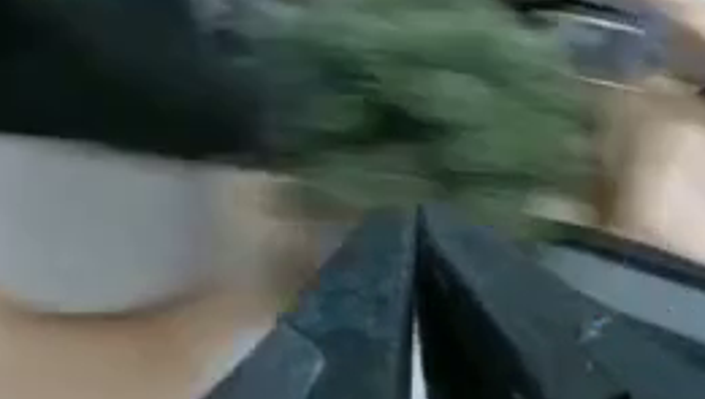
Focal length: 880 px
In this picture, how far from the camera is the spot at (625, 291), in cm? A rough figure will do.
37 cm
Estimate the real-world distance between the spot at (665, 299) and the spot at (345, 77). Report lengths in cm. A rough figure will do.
16 cm
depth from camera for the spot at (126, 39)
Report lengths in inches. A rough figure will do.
6 in
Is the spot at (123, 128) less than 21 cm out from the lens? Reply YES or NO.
YES
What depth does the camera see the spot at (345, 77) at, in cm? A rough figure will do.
33 cm
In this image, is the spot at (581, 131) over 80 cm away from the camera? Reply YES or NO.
NO
